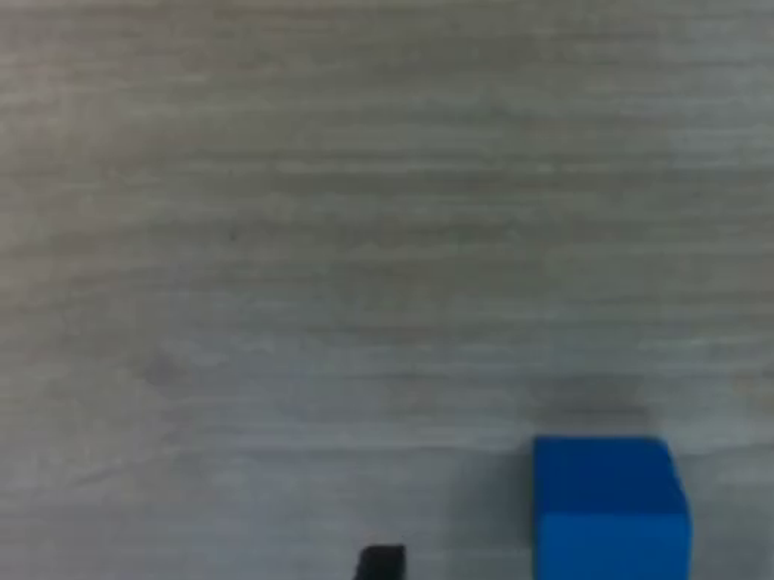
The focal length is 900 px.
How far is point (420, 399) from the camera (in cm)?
16.9
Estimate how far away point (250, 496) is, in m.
0.17
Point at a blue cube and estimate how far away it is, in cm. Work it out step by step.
Location: (612, 511)
Edge pixels: (536, 522), (690, 522)
Apparent span = 690 - 536 = 154 px
Actual span: about 2.4 cm
Distance = focal length * actual span / apparent span = 900 * 2.4 / 154 = 14.0 cm
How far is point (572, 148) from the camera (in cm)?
15.4
